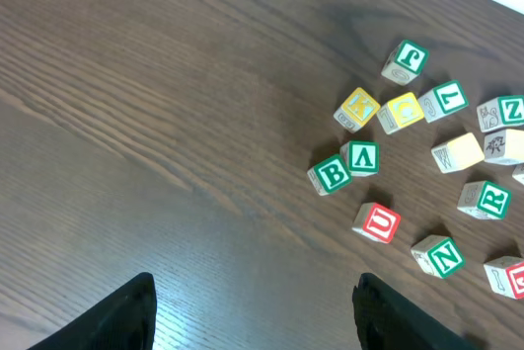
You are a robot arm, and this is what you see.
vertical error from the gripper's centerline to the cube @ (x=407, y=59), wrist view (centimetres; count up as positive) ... +4
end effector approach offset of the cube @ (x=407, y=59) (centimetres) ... 28
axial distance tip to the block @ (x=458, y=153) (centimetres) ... 23
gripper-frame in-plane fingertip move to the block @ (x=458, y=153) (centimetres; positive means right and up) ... [+21, -5]
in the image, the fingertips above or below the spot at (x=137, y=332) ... above
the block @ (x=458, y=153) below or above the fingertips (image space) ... above
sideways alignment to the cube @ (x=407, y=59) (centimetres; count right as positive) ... +16
